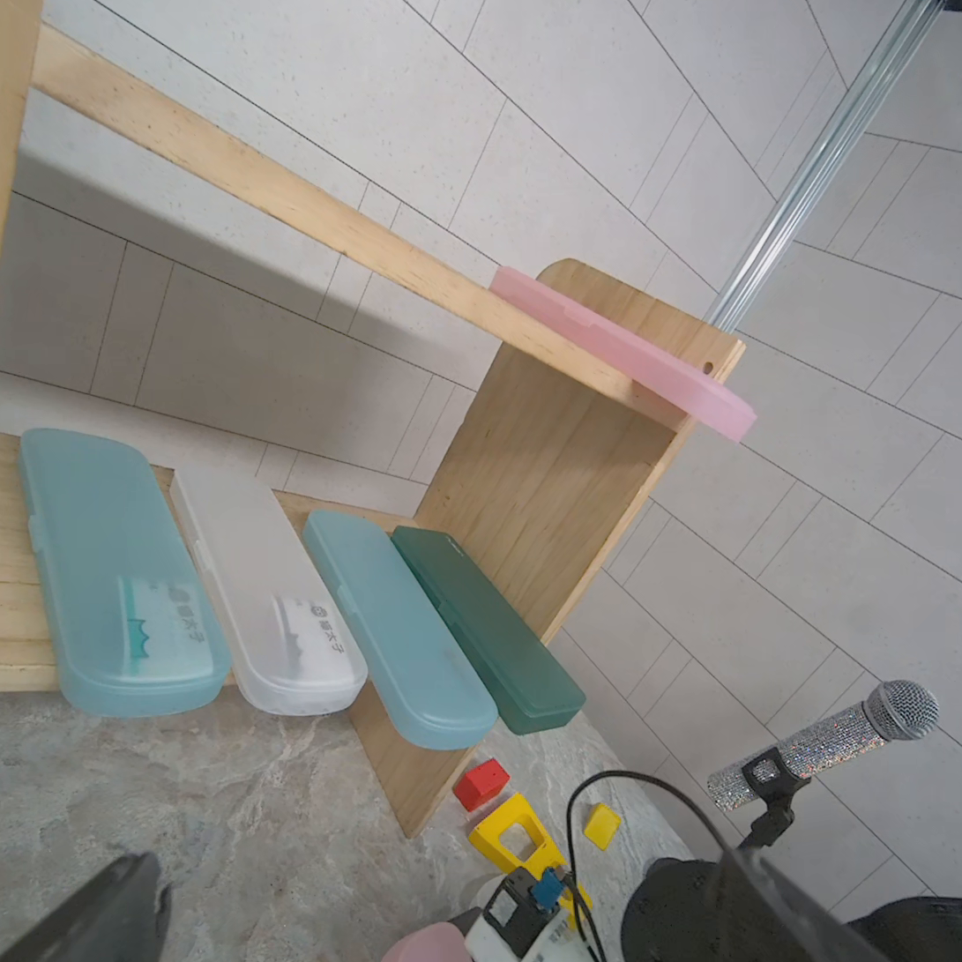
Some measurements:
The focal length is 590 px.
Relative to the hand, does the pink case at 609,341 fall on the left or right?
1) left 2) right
2
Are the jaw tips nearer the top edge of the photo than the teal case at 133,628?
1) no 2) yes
1
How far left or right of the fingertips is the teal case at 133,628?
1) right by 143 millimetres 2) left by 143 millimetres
2
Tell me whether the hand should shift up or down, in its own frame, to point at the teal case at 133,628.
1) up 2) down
2
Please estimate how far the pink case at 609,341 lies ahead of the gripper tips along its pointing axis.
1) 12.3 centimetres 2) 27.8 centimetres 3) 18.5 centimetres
2
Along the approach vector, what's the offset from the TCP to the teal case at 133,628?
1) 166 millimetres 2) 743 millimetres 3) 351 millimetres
1
